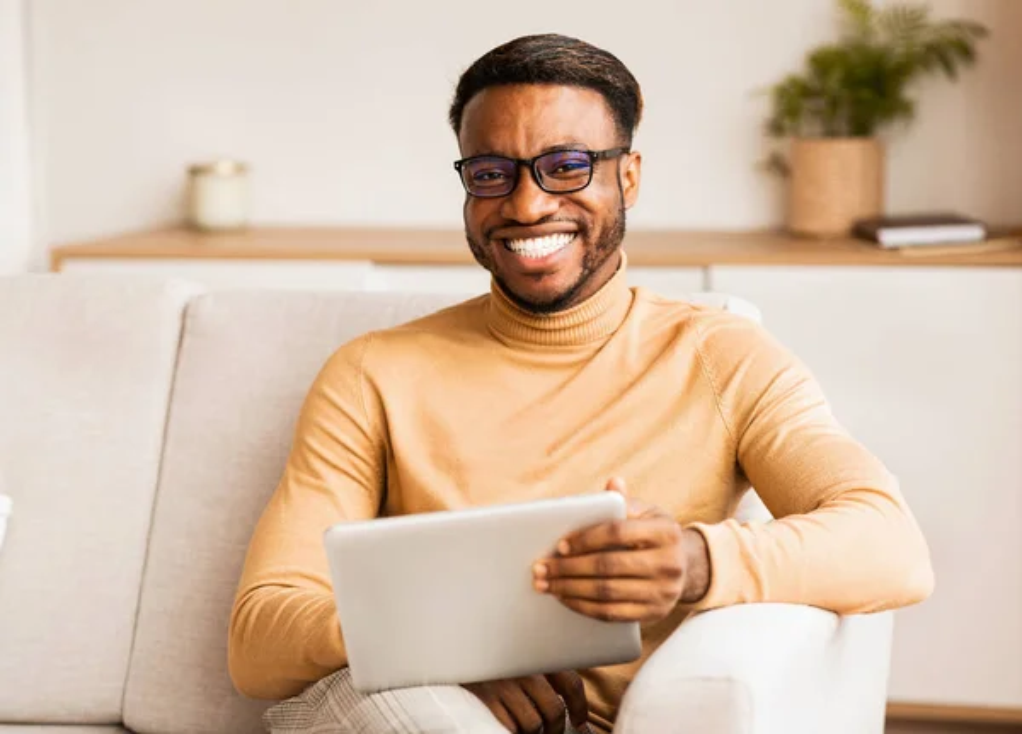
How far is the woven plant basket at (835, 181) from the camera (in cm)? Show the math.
Opposite edges: (835, 137), (835, 237)
Real span ≈ 20.3 cm
Span in pixels = 237 - 137 = 100 px
Focal length ≈ 1530 px
Depth = focal length · real span / span in pixels = 1530 · 20.3 / 100 = 310.6 cm
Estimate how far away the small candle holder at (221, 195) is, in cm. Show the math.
Opposite edges: (218, 159), (218, 231)
Real span ≈ 15.6 cm
Span in pixels = 231 - 159 = 72 px
Depth = focal length · real span / span in pixels = 1530 · 15.6 / 72 = 331.5 cm
